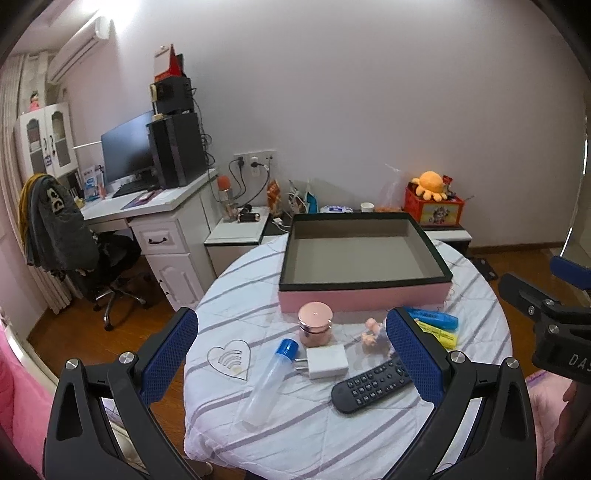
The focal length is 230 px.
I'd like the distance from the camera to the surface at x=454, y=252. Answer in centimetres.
41.8

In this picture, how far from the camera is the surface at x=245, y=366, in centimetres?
26.7

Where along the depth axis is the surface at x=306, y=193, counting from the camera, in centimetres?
117.2

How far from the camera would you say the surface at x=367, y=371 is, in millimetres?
235

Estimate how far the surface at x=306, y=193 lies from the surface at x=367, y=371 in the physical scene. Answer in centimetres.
102.5

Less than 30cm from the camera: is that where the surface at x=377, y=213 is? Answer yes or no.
No.

